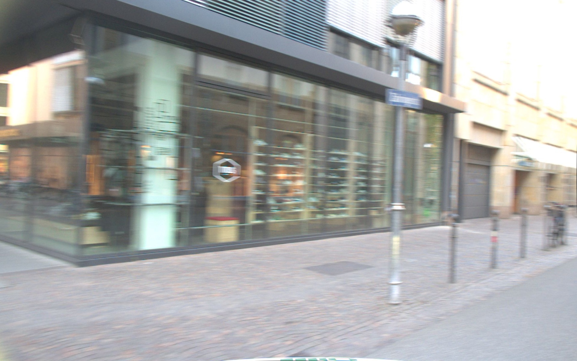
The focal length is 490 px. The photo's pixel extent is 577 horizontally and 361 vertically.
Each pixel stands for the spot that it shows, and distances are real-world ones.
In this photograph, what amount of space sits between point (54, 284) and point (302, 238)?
610 centimetres

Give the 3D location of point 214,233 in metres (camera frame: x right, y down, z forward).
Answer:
(-1.66, 1.12, 10.15)

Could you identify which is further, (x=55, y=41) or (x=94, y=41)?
(x=55, y=41)

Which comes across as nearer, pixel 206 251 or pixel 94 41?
pixel 94 41

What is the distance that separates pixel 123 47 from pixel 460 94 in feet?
41.9

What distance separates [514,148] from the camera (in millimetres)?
22821

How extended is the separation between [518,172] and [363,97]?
16.7 m

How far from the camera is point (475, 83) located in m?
19.3

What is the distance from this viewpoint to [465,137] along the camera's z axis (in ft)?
62.4

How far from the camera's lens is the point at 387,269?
824 centimetres

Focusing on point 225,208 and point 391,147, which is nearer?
point 225,208

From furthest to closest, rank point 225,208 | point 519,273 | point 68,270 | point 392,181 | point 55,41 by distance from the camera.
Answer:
point 392,181
point 225,208
point 55,41
point 519,273
point 68,270

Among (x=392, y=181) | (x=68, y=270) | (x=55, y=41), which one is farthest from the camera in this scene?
(x=392, y=181)

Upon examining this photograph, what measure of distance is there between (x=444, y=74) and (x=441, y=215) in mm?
4692

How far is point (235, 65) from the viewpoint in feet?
33.5

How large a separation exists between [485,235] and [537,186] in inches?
578

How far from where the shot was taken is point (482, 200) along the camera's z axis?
22085 millimetres

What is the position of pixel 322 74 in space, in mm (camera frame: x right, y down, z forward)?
(716, -2367, 11731)

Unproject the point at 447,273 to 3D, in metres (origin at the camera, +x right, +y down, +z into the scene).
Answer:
(2.63, 1.55, 8.25)

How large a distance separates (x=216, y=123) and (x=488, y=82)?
471 inches

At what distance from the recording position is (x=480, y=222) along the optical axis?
60.9 feet

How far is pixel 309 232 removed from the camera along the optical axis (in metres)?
11.6

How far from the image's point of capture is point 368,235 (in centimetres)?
1275
